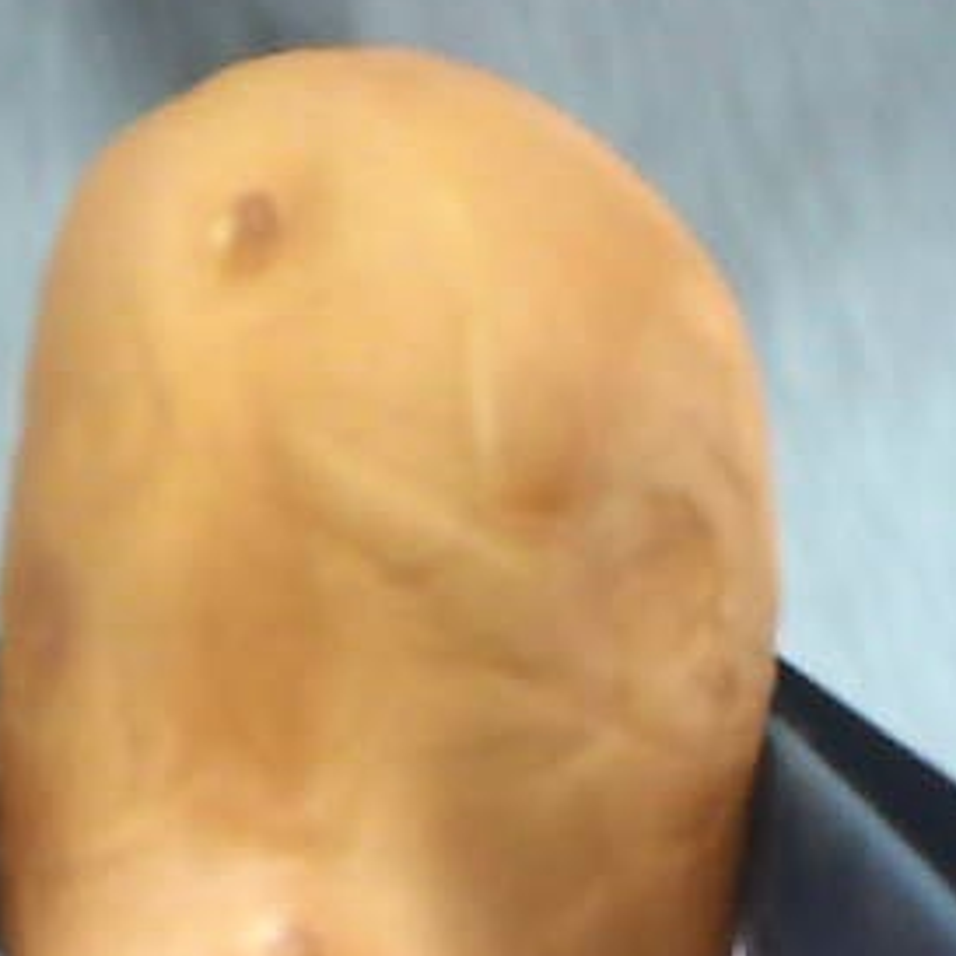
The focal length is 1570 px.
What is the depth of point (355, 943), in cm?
8.8
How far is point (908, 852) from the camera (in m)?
0.095
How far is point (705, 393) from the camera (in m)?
0.101
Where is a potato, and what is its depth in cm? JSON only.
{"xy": [386, 600], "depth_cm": 8.9}
